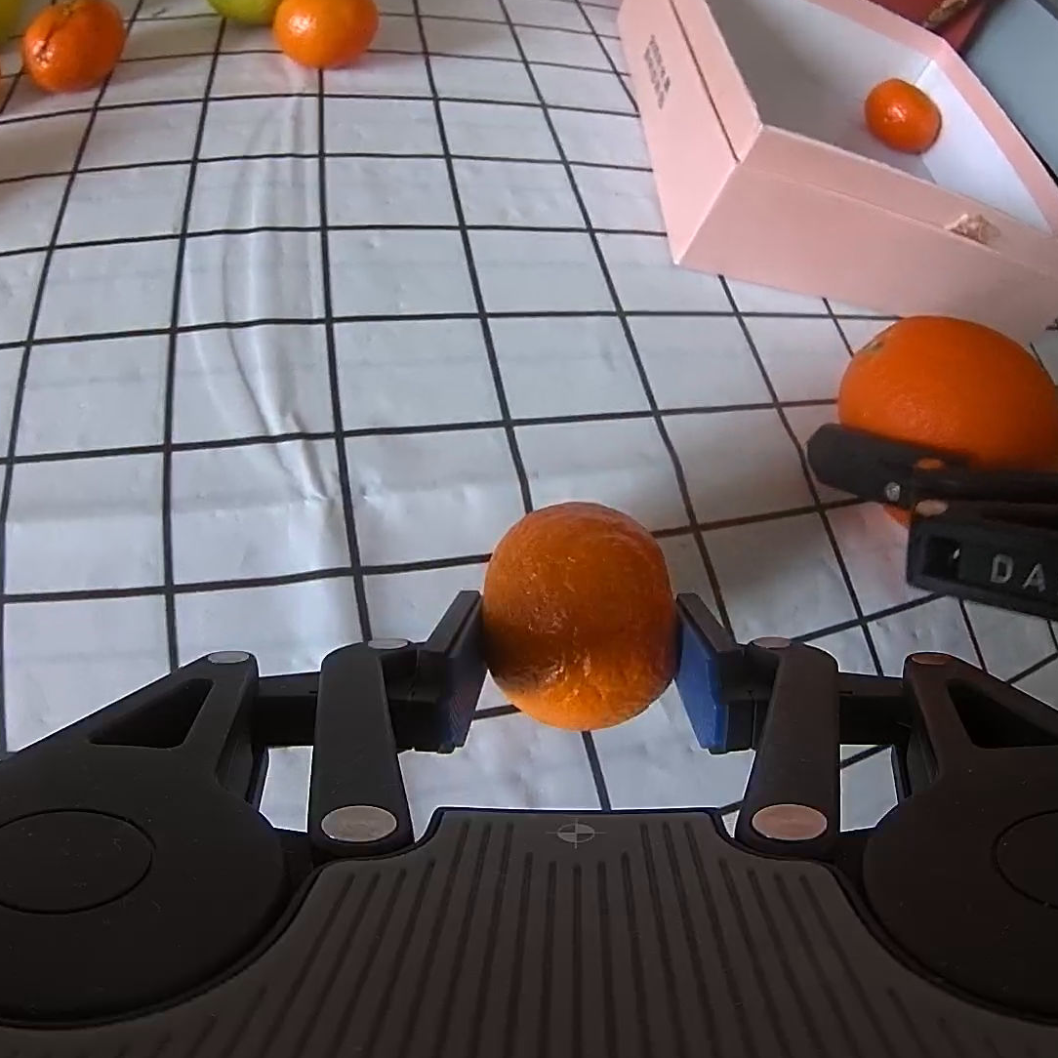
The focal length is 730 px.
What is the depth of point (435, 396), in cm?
20.3
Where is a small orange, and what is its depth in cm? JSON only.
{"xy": [578, 616], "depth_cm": 12.4}
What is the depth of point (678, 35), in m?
0.27
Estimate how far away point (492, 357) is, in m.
0.22
